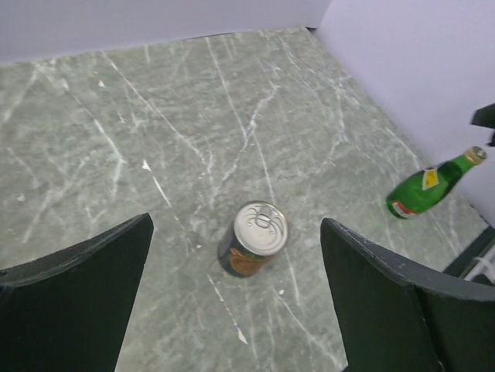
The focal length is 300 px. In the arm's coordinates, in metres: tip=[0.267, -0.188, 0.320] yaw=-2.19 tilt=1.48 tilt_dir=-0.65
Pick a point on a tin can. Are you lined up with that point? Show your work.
Tin can: pixel (257, 234)
Going straight down, the gripper lands at: (175, 326)
Gap right in the picture: about 0.076 m
Gap up in the picture: about 0.093 m
Picture right, in the arm's axes = (cos(yaw), sin(yaw)) = (cos(-2.19), sin(-2.19)) = (-0.580, -0.814)
Picture up, in the arm's axes = (-sin(yaw), cos(yaw)) = (0.814, -0.580)
Move = gap right * picture right + gap up * picture up = 0.076 * (-0.580, -0.814) + 0.093 * (0.814, -0.580) = (0.032, -0.116) m
Target = tip + move = (0.267, -0.188) + (0.032, -0.116) = (0.299, -0.304) m
Length of the move = sqrt(0.032^2 + (-0.116)^2) = 0.120 m
Lined up (within 0.02 m)? 0.120 >= 0.02, so no
